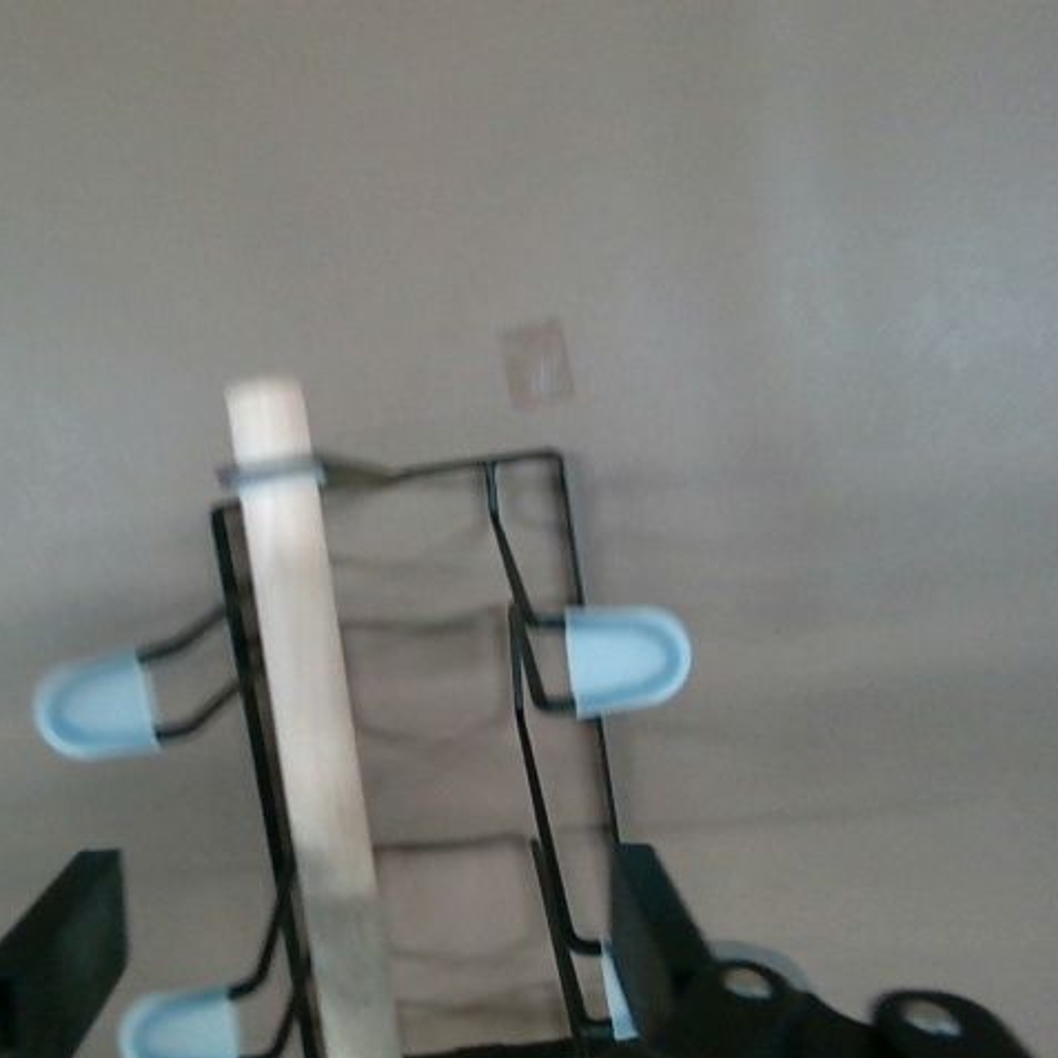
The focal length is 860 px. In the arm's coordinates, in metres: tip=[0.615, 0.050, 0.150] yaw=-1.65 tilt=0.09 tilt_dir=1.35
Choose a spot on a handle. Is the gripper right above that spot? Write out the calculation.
Handle: pixel (313, 779)
Going straight down, the gripper lands at: (382, 828)
Error right in the image ≈ -0.013 m
Error up in the image ≈ 0.013 m
Image right, in the arm's axes = (cos(yaw), sin(yaw)) = (cos(-1.65), sin(-1.65)) = (-0.079, -0.997)
Image up, in the arm's axes = (-sin(yaw), cos(yaw)) = (0.997, -0.079)
Move = error right × image right + error up × image up = -0.013 × (-0.079, -0.997) + 0.013 × (0.997, -0.079) = (0.014, 0.012) m
Goal = tip + move = (0.615, 0.050) + (0.014, 0.012) = (0.629, 0.062) m
Distance to move = √(0.014² + 0.012²) = 0.018 m
Lined up (within 0.02 m)? 0.018 < 0.02, so yes
